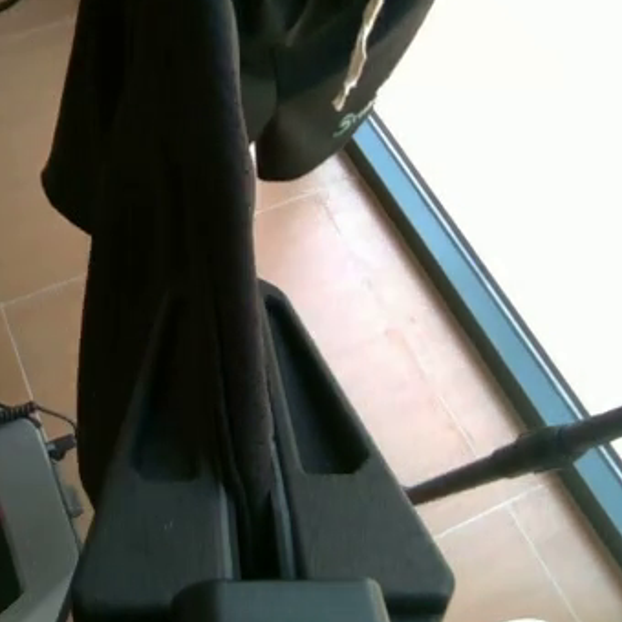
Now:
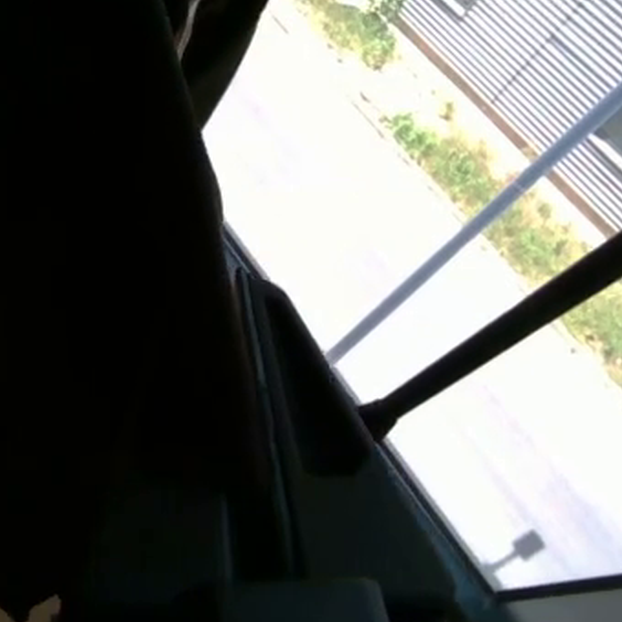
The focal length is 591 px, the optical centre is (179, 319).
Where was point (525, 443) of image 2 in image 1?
out of view
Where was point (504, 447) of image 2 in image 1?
out of view
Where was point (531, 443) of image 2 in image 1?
out of view
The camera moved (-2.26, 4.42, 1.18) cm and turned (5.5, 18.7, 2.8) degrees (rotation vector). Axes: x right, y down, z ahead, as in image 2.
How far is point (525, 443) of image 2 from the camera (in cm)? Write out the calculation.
Match in image 1: out of view, so can't triangulate
Depth ≈ 124.3 cm
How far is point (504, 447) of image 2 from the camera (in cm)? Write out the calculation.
Match in image 1: out of view, so can't triangulate
Depth ≈ 127.8 cm
